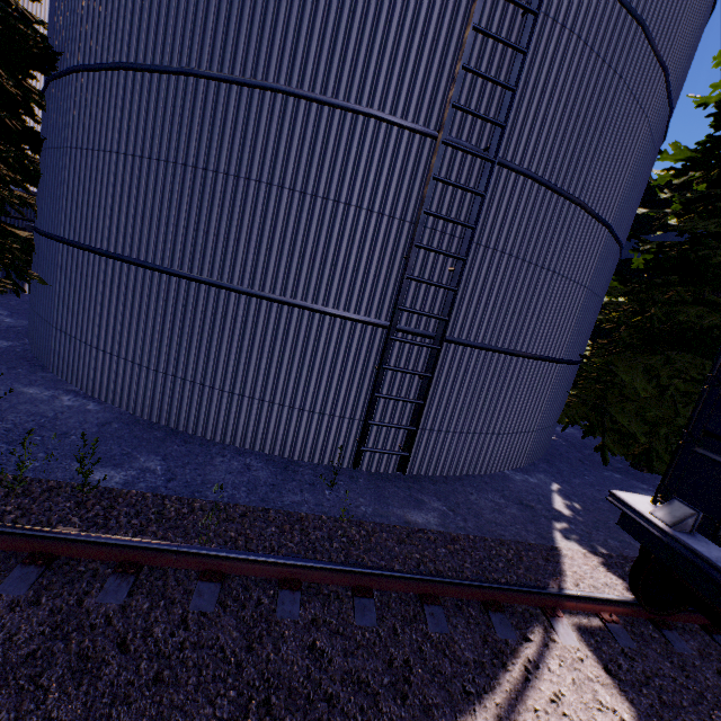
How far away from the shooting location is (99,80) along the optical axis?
20.8 feet

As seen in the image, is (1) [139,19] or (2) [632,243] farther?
(2) [632,243]

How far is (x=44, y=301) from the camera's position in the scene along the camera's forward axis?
26.0 feet

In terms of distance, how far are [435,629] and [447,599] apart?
464 millimetres

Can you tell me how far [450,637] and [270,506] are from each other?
2.78 metres

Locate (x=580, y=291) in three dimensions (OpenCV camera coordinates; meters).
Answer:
(4.93, -1.55, 8.07)

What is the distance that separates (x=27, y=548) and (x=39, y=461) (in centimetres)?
203

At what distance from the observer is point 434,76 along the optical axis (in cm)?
554

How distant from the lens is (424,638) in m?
3.57

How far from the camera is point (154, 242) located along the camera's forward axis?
6246 millimetres

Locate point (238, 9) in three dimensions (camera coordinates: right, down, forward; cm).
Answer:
(-183, -526, 541)

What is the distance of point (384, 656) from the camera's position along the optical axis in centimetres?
329

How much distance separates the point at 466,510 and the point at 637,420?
6.23 metres

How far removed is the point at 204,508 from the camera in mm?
4699

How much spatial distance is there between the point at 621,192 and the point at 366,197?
5.98 m

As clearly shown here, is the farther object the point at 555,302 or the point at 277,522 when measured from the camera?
the point at 555,302

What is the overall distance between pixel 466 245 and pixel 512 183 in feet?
4.84

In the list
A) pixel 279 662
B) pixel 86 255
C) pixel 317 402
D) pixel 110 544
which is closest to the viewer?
pixel 279 662

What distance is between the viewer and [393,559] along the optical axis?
4500 mm

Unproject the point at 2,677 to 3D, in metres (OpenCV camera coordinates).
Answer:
(-2.46, 2.18, 2.48)

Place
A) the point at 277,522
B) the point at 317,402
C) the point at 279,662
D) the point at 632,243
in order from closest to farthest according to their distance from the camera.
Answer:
the point at 279,662 → the point at 277,522 → the point at 317,402 → the point at 632,243

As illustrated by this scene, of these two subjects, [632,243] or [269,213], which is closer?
[269,213]

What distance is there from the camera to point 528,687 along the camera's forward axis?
333cm
